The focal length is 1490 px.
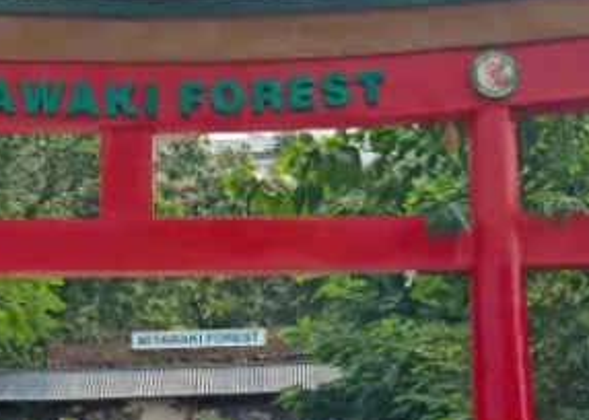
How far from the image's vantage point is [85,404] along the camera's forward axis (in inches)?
1211

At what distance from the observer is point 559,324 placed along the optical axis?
14708mm

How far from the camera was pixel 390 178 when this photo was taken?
51.5 ft

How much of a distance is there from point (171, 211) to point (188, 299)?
2.47 meters

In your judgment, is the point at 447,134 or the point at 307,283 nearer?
the point at 447,134

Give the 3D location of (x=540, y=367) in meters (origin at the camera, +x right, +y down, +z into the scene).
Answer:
(2.38, 1.53, 14.52)

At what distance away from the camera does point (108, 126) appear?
1212 cm

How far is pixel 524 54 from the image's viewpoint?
12.2m

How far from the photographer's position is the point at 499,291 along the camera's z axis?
1183cm

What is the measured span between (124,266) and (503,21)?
363 centimetres

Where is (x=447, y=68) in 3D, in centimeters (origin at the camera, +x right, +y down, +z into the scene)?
(124, -114, 1226)

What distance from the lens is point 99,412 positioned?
30804 mm

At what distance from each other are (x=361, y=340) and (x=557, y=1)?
9.76m

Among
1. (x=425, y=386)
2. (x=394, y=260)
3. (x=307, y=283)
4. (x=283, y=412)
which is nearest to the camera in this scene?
(x=394, y=260)

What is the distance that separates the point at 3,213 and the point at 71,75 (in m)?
24.1

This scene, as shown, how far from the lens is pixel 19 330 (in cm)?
1497

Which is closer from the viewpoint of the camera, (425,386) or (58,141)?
(425,386)

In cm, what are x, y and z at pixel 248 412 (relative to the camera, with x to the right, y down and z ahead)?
(-96, 422, 3088)

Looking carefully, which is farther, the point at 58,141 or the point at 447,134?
the point at 58,141

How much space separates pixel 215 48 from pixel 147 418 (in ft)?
64.1

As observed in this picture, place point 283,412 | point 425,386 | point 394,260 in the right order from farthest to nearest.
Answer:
point 283,412 > point 425,386 > point 394,260

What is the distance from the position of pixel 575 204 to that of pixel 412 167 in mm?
3405

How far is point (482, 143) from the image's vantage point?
12.1 metres
